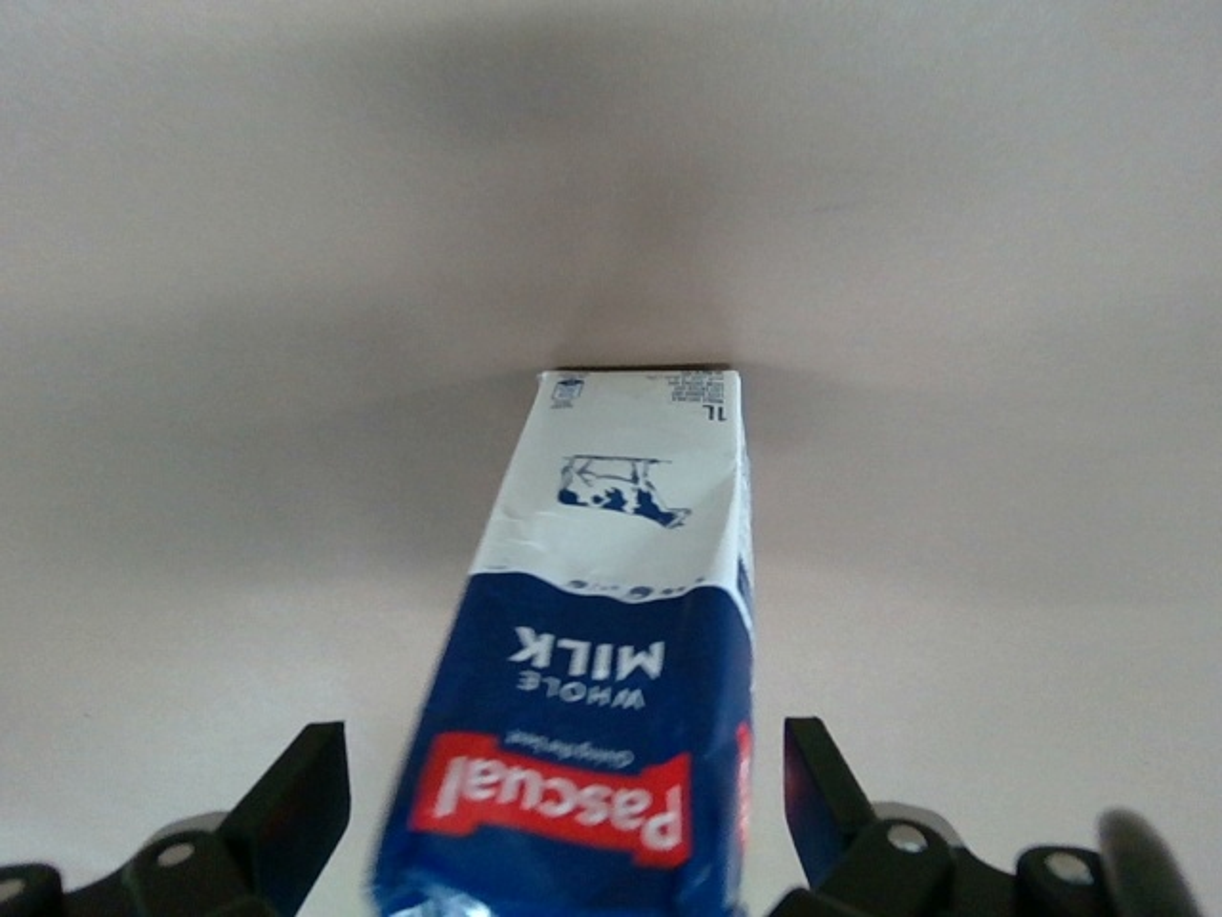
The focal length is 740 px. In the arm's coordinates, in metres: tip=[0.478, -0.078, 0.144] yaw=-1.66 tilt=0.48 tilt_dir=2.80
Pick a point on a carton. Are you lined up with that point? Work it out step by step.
Carton: at (590, 705)
Going straight down, the gripper lands at: (567, 730)
Offset right in the image ~ 0.006 m
Offset up in the image ~ 0.004 m
Image right, in the arm's axes = (cos(yaw), sin(yaw)) = (cos(-1.66), sin(-1.66)) = (-0.089, -0.996)
Image up, in the arm's axes = (-sin(yaw), cos(yaw)) = (0.996, -0.089)
Move = offset right * image right + offset up * image up = 0.006 * (-0.089, -0.996) + 0.004 * (0.996, -0.089) = (0.003, -0.006) m
Goal = tip + move = (0.478, -0.078) + (0.003, -0.006) = (0.481, -0.084) m
Length of the move = sqrt(0.003**2 + (-0.006)**2) = 0.007 m
Lined up (within 0.02 m)? 0.007 < 0.02, so yes
